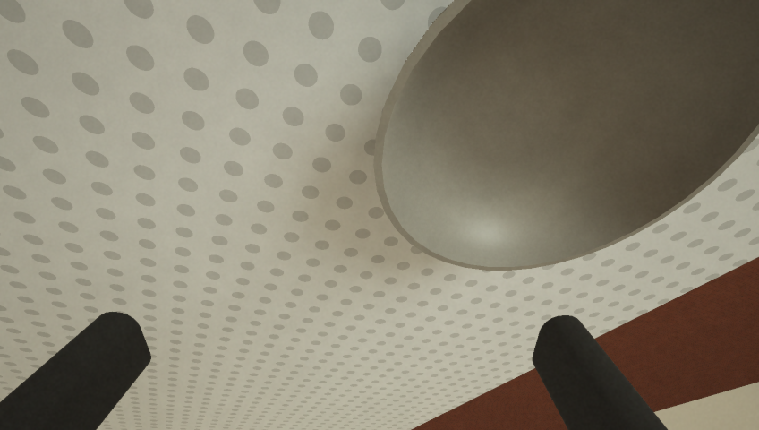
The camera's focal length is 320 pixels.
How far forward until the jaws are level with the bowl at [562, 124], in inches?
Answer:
3.3in
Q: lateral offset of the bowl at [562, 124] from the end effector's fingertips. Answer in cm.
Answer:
right: 9.5cm
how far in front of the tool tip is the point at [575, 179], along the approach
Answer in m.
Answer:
0.087m
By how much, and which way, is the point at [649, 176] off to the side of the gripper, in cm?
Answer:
right: 13.2cm
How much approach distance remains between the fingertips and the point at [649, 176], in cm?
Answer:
7.1cm
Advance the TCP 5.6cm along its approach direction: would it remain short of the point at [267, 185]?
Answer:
yes
